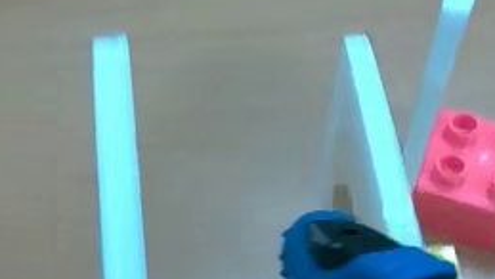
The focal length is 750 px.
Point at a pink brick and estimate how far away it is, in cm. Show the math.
Pixel: (478, 174)
Opposite edges: (461, 243), (492, 120)
Size in the image = √((492 - 461)² + (243 - 120)²) = 127 px
Actual size ≈ 3.8 cm
Depth = focal length × actual size / size in the image = 750 × 3.8 / 127 = 22.4 cm
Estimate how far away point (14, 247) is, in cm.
23.8
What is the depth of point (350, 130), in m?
0.157
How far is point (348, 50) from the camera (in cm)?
15.4
